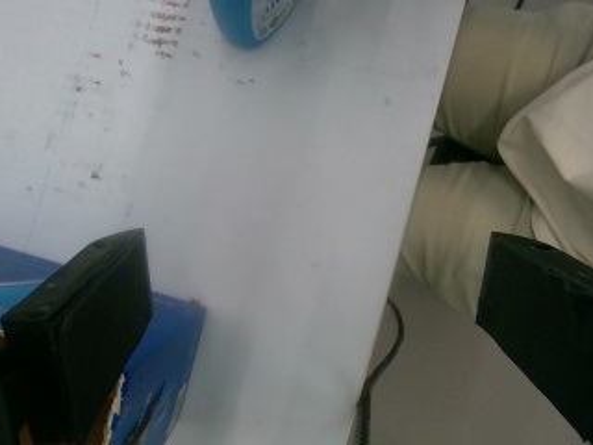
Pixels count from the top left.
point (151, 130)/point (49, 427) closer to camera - Point (49, 427)
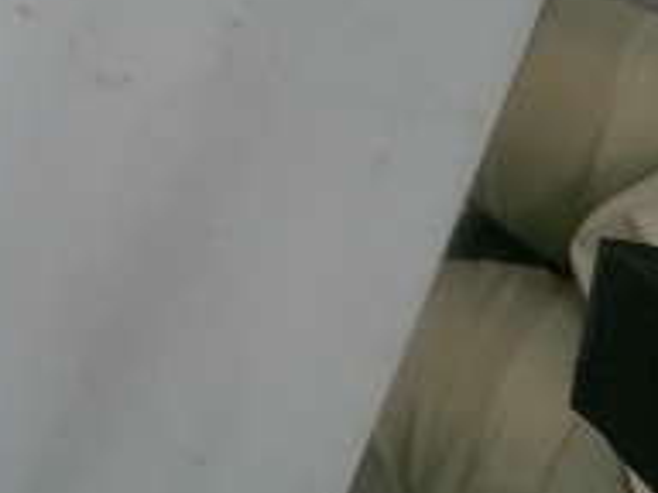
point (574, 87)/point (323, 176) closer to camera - Point (323, 176)
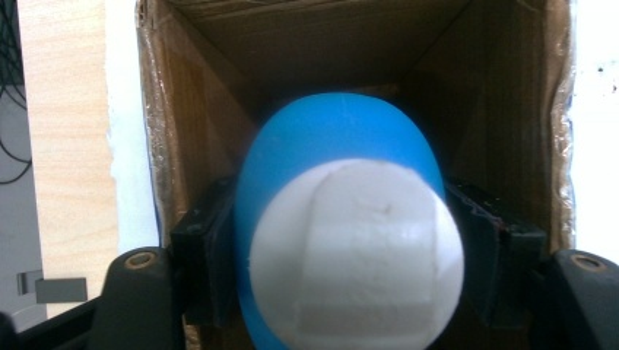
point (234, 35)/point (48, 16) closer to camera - Point (234, 35)
